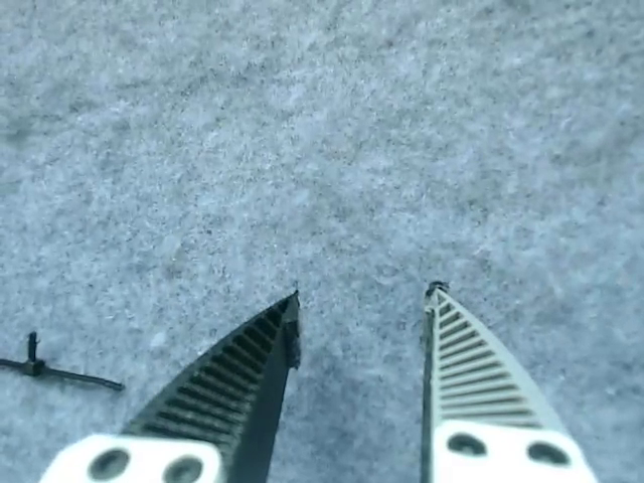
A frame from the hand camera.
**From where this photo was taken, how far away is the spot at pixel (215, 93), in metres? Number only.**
0.157

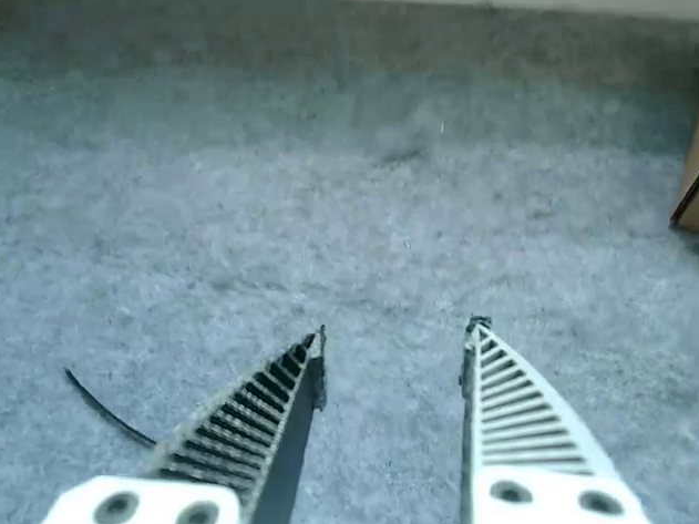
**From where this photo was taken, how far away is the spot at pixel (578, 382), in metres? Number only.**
0.225

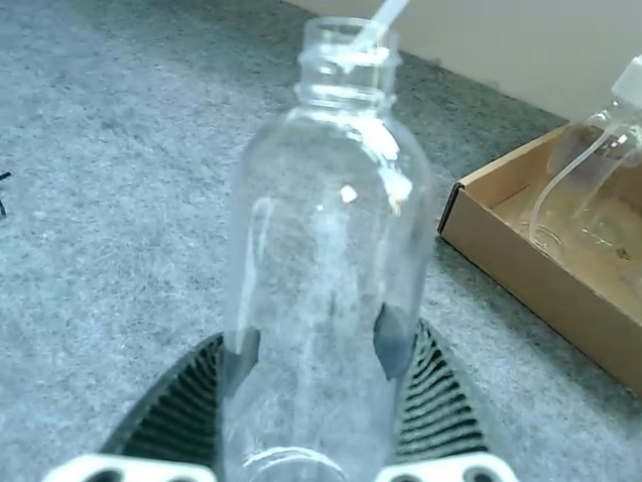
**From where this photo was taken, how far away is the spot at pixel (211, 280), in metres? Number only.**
0.248

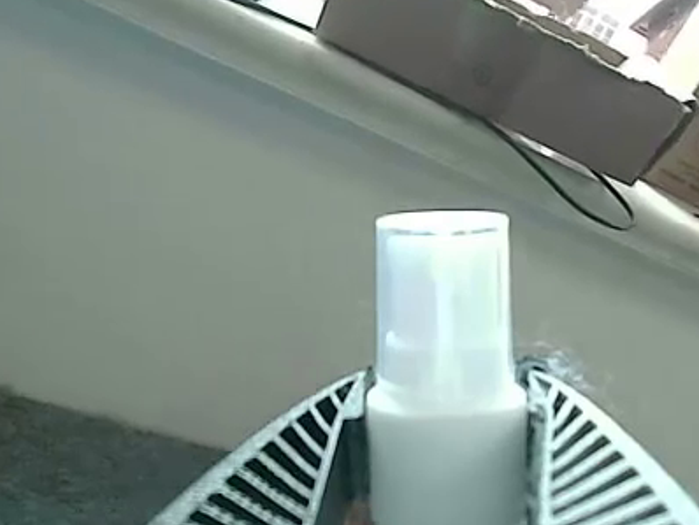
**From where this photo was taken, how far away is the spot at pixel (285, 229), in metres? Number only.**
0.455

